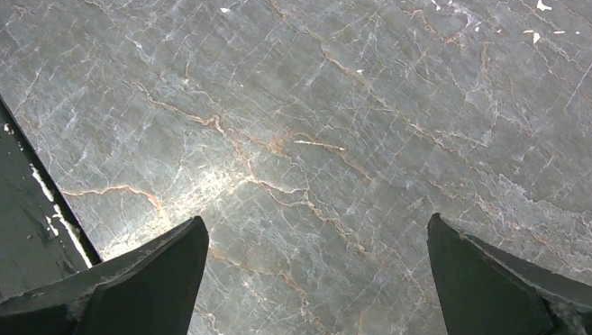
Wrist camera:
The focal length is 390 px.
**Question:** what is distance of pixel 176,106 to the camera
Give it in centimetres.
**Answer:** Estimated at 27.2 centimetres.

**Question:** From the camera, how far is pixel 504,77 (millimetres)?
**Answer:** Around 264 millimetres.

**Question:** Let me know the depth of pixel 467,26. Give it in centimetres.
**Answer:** Approximately 27.2 centimetres.

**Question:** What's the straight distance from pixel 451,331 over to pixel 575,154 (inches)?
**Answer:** 8.0 inches

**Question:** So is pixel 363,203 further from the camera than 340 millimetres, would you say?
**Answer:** No

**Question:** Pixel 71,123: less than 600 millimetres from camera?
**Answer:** Yes

